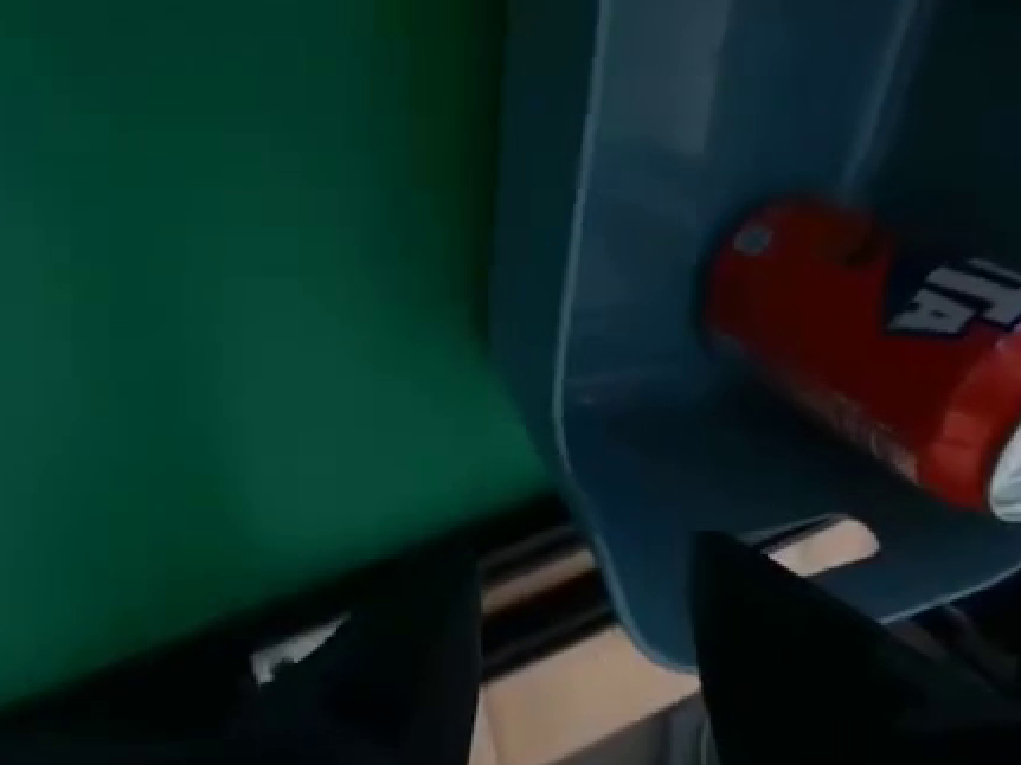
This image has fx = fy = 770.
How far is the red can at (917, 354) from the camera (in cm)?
21.4
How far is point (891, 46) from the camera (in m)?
0.261
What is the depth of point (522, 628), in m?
0.318
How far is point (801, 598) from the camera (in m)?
0.081
